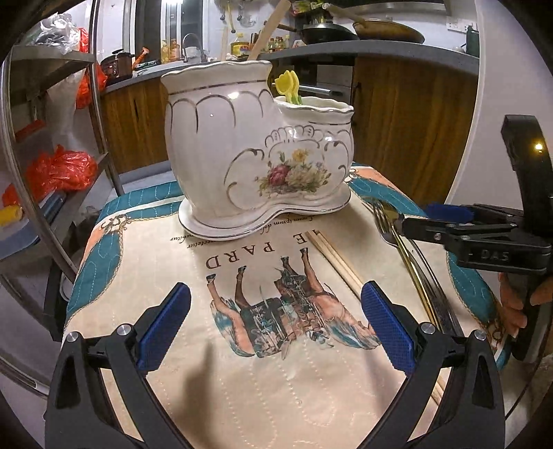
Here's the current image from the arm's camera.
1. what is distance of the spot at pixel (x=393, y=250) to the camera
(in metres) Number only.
0.188
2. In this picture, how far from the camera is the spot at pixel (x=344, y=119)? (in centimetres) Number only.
15.5
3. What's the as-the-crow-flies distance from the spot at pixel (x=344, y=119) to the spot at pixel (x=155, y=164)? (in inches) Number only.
63.3
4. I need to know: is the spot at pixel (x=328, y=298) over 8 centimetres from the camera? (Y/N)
Y.
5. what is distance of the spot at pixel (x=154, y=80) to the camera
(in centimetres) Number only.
100.1
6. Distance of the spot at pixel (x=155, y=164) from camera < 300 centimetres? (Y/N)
Y.
